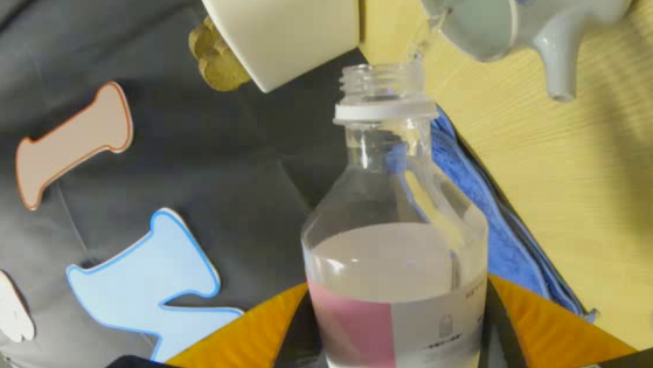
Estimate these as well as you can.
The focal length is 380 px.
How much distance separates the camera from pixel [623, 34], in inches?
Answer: 4.5 in
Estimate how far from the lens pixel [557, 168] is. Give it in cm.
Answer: 24.8 cm
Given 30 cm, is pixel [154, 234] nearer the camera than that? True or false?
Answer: false
